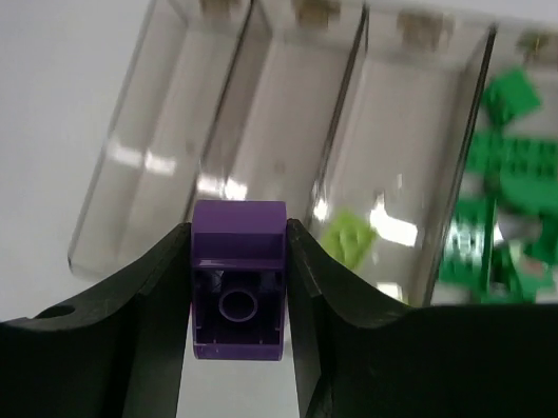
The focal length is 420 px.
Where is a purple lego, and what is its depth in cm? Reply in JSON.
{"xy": [237, 257], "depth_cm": 13.3}
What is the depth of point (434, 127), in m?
0.31
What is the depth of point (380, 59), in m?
0.33
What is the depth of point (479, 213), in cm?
28.3
